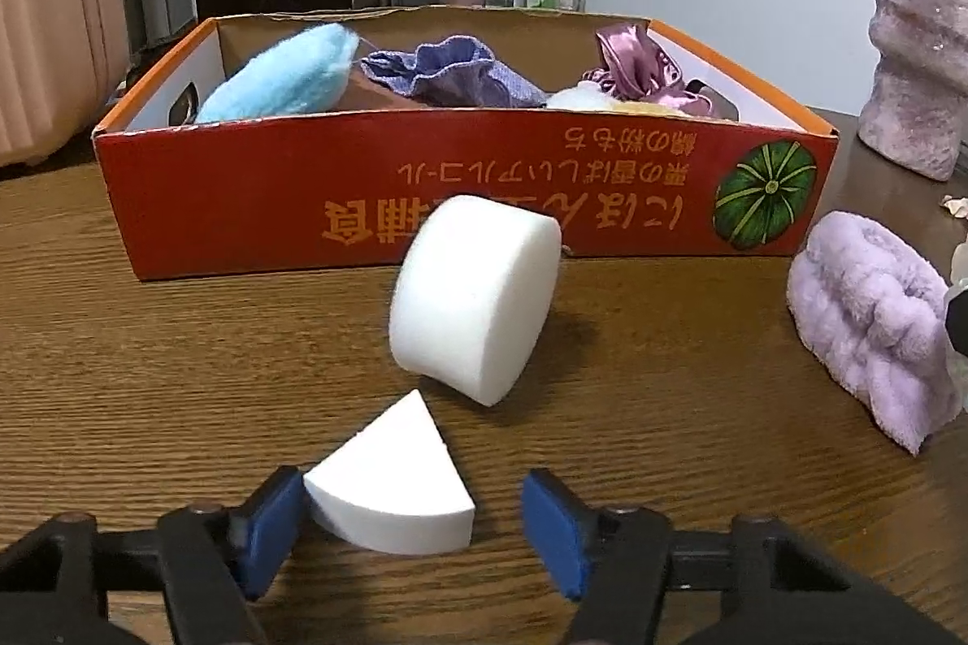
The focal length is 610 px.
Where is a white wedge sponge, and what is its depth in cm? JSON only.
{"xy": [392, 490], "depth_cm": 15.0}
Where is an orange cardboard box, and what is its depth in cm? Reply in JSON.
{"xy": [339, 181], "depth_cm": 22.8}
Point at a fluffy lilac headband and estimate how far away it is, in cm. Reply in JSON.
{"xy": [867, 319], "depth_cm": 17.9}
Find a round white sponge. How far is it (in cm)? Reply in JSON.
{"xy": [473, 299], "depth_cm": 16.3}
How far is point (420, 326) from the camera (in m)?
0.17
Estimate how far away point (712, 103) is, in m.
0.34
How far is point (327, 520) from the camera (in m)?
0.16
